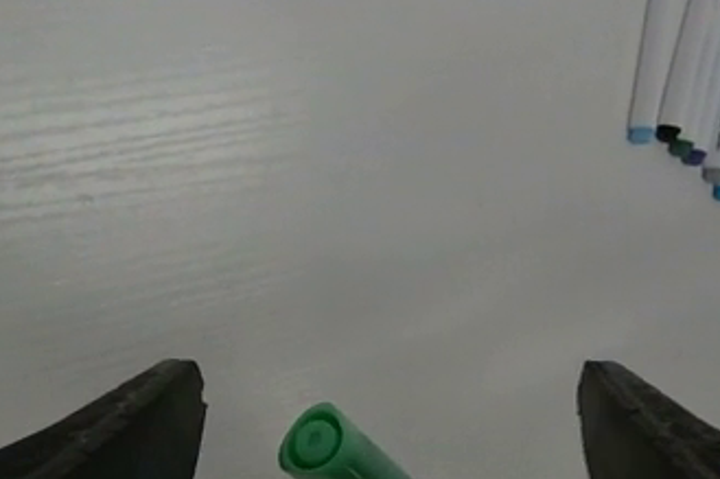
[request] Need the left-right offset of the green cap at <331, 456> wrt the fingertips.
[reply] 0.9 centimetres to the left.
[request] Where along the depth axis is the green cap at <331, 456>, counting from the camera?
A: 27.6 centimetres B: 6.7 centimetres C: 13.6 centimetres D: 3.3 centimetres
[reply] C
